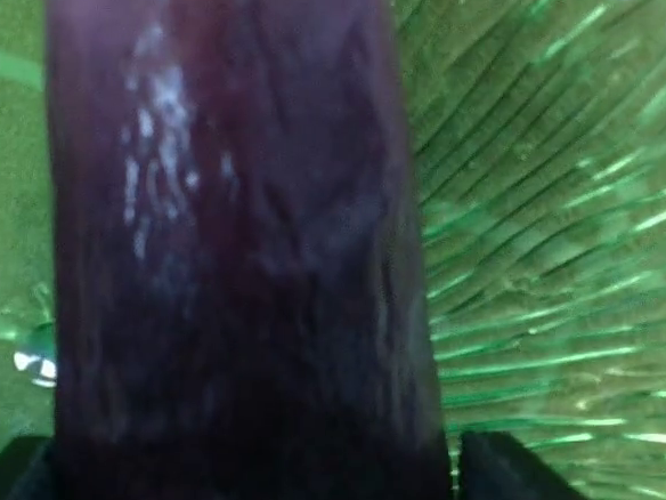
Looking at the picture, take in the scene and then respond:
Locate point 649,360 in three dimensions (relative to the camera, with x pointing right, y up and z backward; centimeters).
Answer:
(4.5, -1.6, -15.3)

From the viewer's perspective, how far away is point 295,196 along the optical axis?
9.9 cm

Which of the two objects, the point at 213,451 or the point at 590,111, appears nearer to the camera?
the point at 213,451

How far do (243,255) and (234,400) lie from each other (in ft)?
0.044

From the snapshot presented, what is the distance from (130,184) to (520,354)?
0.244 feet

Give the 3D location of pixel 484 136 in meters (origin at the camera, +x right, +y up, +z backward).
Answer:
(0.020, 0.015, -0.144)

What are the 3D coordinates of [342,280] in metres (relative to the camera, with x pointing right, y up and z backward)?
(0.001, -0.003, -0.100)

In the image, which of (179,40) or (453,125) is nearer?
(179,40)

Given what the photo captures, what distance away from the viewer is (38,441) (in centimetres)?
11.2

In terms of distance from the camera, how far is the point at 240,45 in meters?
0.098

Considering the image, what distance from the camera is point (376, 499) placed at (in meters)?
0.099

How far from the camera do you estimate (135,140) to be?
9.8 centimetres

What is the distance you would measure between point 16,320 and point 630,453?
0.298 feet

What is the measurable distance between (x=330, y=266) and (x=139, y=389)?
2.2cm

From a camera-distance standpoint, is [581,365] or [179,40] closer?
[179,40]

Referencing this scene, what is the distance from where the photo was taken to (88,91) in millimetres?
101

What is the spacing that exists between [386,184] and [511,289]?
5.0cm

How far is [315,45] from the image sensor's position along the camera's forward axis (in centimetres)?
10.2

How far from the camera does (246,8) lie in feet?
0.323

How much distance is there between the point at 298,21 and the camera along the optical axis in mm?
101
